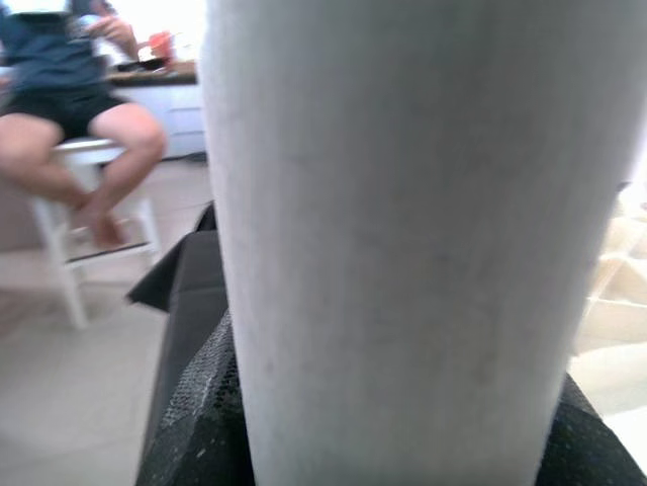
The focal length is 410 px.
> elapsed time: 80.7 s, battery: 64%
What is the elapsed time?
80.7 s
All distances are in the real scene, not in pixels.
> What's the spatial distance between pixel (625,52) and pixel (536,222)?
1.9 centimetres
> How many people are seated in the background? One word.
One
> distance the leg at pixel (404,234) and pixel (539,261)
Straight line: 1.7 centimetres.
> How distant is pixel (282,469) from pixel (464,405)?
I get 2.7 centimetres.
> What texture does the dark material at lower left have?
It has a speckled, mesh-like texture.
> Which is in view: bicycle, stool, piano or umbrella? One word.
Stool
> Depth reading at pixel (282,469)?
Approximately 5.8 centimetres.
